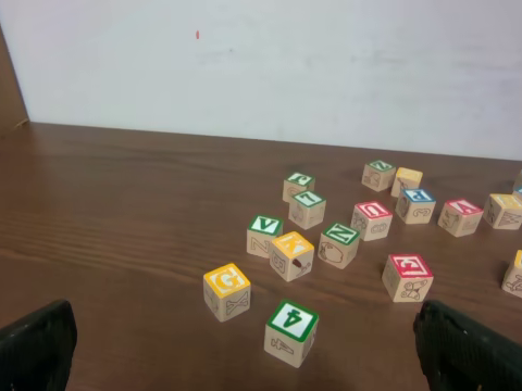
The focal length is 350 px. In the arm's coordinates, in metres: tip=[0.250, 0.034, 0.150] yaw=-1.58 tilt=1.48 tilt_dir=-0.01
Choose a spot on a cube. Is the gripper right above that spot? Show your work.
Cube: pixel (291, 324)
Spot straight below the gripper: below the picture
Error right in the picture ≈ 0.040 m
Error up in the picture ≈ 0.106 m
Picture right, in the arm's axes = (cos(yaw), sin(yaw)) = (cos(-1.58), sin(-1.58)) = (-0.009, -1.000)
Picture up, in the arm's axes = (-sin(yaw), cos(yaw)) = (1.000, -0.009)
Move = error right * picture right + error up * picture up = 0.040 * (-0.009, -1.000) + 0.106 * (1.000, -0.009) = (0.106, -0.041) m
Goal = tip + move = (0.250, 0.034) + (0.106, -0.041) = (0.356, -0.007) m
Distance to move = sqrt(0.106^2 + (-0.041)^2) = 0.114 m
Lined up (within 0.02 m)? 0.114 >= 0.02, so no
